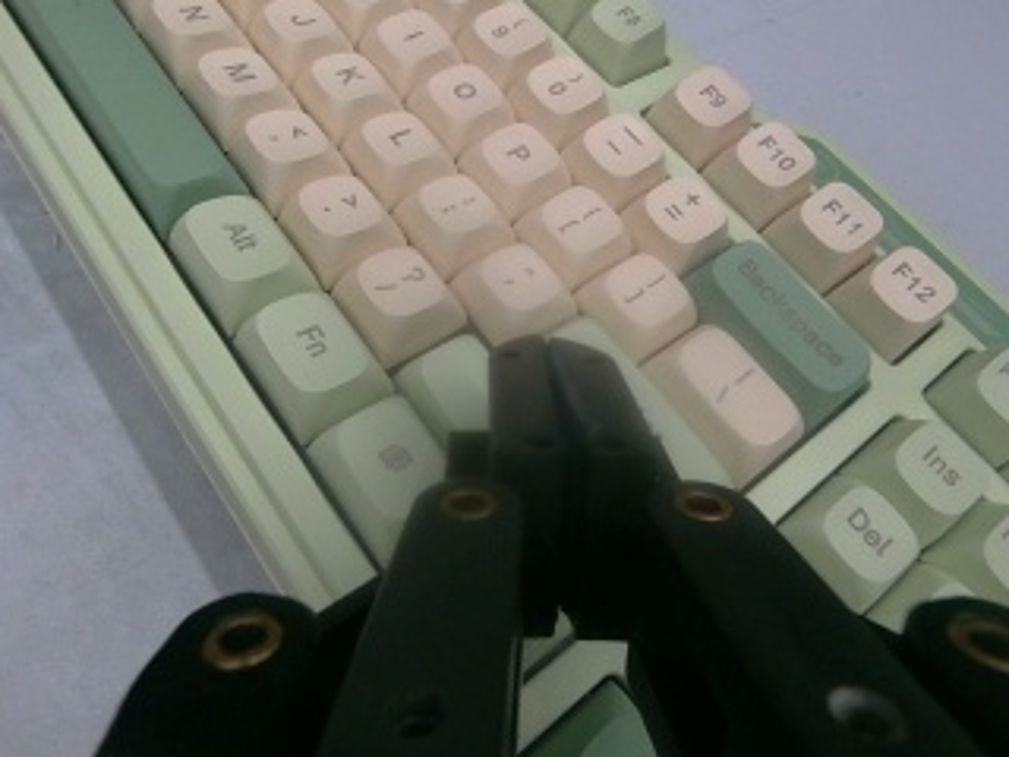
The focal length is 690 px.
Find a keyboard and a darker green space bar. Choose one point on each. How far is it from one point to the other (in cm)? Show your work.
Keyboard: pixel (367, 184), depth ≈ 13.1 cm
Darker green space bar: pixel (174, 168), depth ≈ 11.9 cm
Offset across the image ≈ 3.2 cm
Depth offset = 13.1 − 11.9 = 1.2 cm
Distance = √(offset across the image² + depth offset²) = √(3.2² + 1.2²) = 3.4 cm
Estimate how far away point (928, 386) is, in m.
0.13
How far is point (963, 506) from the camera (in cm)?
11.4
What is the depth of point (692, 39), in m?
0.23
